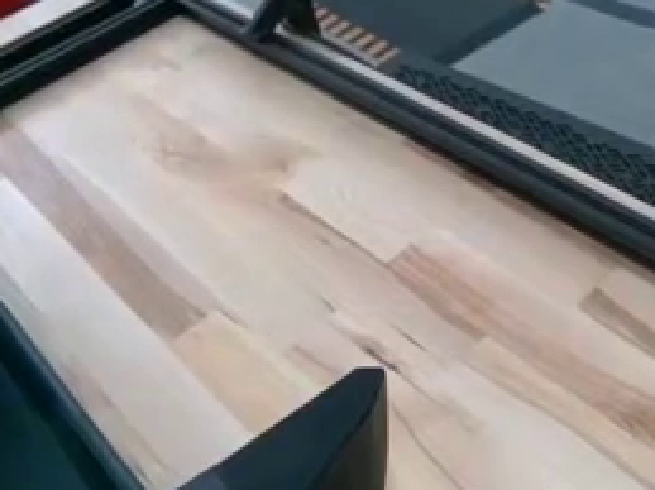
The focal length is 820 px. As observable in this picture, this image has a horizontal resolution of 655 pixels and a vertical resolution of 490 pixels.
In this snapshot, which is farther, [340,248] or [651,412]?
[340,248]

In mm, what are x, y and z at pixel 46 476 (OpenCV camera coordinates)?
(-149, 126, 475)

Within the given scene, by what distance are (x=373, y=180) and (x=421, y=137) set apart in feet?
0.167

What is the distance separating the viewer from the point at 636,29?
209.7cm

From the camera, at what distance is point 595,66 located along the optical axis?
2014 mm

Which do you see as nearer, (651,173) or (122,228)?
(122,228)

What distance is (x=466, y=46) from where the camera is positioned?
7.275 ft

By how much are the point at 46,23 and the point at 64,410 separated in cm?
48.9

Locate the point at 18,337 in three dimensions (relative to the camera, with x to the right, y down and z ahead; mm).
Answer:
(-183, 56, 536)

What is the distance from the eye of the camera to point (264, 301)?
53.2cm

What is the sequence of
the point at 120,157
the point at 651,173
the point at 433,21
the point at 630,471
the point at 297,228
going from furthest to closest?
the point at 433,21, the point at 651,173, the point at 120,157, the point at 297,228, the point at 630,471

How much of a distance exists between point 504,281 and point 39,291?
31.5 centimetres

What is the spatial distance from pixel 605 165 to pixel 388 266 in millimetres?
502

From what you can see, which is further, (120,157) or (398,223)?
(120,157)

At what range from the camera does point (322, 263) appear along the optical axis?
543 mm

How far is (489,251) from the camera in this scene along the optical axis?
0.511 metres

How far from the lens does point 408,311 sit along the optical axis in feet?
1.618

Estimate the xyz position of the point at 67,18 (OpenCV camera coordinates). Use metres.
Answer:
(-0.245, -0.217, 0.854)

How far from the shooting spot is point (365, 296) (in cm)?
51.1

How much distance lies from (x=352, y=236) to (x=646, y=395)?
22.3 cm

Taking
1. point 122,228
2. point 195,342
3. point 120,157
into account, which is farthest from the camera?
point 120,157

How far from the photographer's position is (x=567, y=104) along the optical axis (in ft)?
6.326

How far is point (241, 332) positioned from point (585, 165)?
1.856 feet
